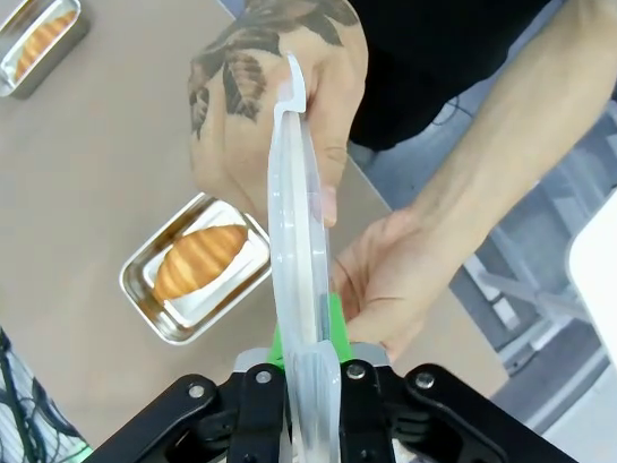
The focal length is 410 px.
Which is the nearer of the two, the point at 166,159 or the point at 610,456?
the point at 166,159

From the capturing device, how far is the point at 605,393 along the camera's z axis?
132.7 cm

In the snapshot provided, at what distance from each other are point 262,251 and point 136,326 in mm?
213

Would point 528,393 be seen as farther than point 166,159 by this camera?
Yes

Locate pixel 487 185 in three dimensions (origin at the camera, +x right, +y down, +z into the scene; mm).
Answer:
(126, -33, 270)

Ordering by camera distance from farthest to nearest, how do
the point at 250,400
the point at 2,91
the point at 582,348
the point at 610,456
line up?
the point at 582,348 > the point at 610,456 > the point at 2,91 > the point at 250,400

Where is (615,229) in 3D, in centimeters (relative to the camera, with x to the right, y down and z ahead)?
(51.4, -0.4, 55.5)

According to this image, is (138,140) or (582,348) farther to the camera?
(582,348)

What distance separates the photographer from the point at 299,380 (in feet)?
0.352

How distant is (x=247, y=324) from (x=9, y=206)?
427 millimetres

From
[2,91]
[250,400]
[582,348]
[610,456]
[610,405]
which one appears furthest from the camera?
[582,348]

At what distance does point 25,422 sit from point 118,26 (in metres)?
0.805

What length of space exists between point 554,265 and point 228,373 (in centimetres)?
145.1

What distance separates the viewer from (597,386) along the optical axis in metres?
1.400

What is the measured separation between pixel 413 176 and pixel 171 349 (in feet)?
3.673

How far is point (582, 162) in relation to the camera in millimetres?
1313

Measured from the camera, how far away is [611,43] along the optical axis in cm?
26.3

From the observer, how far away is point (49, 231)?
53.5 centimetres

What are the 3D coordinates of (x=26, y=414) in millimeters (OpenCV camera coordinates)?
(-612, 392, 674)

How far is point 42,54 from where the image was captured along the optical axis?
470mm

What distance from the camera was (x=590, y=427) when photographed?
1.245 meters

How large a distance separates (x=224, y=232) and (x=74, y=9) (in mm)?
459

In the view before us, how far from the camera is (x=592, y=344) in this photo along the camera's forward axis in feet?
4.900
